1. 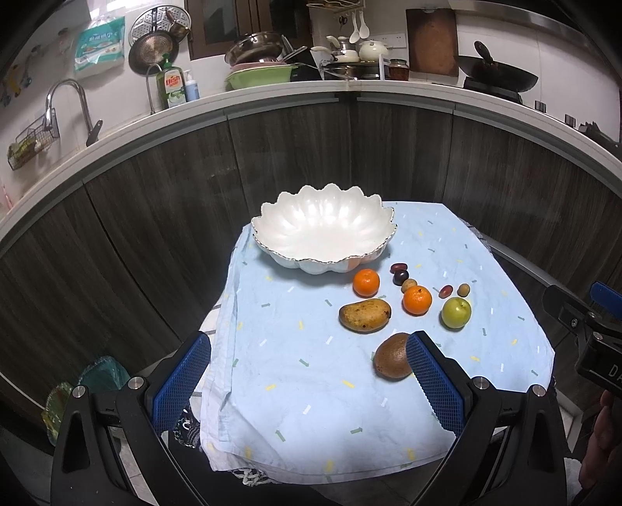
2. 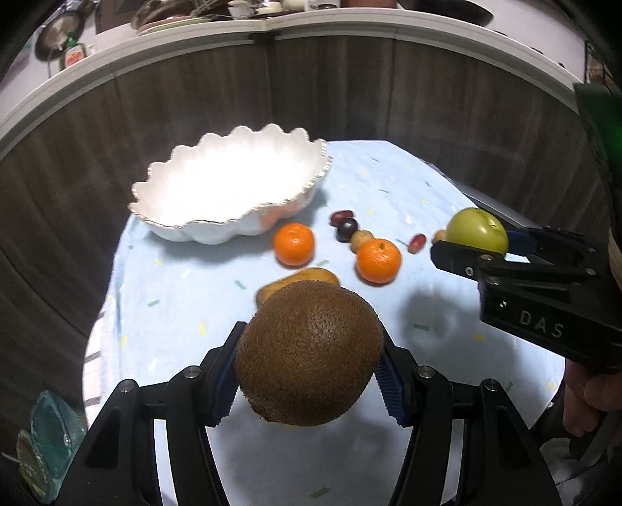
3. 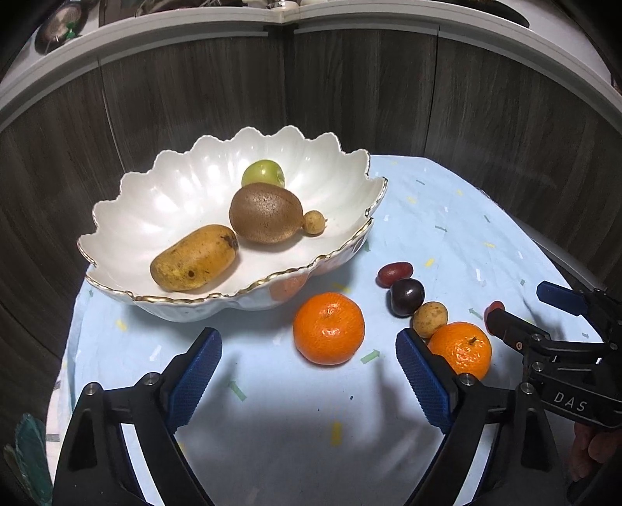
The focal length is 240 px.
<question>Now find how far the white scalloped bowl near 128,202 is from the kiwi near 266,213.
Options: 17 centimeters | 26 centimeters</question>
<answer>17 centimeters</answer>
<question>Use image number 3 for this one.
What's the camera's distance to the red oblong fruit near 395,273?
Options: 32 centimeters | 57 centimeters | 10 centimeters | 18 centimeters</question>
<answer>18 centimeters</answer>
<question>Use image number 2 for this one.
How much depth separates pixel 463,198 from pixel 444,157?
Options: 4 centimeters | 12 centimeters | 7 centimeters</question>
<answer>12 centimeters</answer>
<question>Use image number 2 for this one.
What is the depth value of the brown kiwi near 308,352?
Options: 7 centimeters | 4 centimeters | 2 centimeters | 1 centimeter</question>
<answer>7 centimeters</answer>
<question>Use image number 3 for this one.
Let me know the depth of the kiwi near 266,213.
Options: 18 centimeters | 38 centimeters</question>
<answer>18 centimeters</answer>
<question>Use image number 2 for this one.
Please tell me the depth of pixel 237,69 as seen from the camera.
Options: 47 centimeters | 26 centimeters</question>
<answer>47 centimeters</answer>
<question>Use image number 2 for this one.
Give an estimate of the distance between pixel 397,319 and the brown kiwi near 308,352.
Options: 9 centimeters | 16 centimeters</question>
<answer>16 centimeters</answer>
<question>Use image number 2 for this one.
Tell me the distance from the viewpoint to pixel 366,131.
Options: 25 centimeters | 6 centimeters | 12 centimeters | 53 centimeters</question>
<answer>53 centimeters</answer>
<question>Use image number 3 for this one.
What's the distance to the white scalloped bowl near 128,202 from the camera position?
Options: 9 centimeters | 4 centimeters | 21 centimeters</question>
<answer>21 centimeters</answer>
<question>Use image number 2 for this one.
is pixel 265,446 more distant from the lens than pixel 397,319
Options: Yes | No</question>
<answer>No</answer>
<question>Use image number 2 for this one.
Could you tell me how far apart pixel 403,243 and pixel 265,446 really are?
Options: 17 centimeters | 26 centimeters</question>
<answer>26 centimeters</answer>
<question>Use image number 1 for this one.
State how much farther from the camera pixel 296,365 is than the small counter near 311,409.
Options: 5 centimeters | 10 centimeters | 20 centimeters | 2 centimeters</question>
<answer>5 centimeters</answer>
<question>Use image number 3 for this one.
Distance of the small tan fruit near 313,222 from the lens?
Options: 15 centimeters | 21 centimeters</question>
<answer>21 centimeters</answer>
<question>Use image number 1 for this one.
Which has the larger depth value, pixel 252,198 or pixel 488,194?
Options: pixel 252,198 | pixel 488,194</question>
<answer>pixel 252,198</answer>
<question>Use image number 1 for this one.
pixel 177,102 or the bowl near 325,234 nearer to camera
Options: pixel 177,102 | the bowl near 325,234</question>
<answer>the bowl near 325,234</answer>
